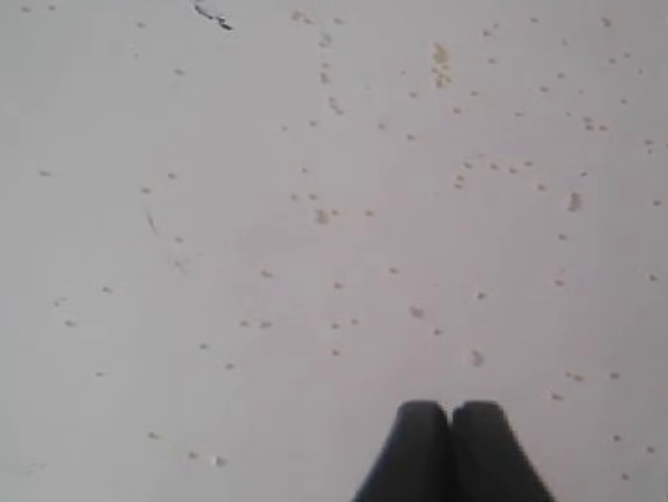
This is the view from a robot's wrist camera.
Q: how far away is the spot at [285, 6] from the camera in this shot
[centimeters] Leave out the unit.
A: 30.3
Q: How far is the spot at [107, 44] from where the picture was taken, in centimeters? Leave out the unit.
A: 30.3
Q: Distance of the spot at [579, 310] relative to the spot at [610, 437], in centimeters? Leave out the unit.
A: 4.0
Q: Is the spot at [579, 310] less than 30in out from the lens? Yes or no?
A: yes
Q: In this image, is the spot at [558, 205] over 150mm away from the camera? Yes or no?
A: yes
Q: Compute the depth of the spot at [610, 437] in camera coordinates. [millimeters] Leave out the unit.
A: 277
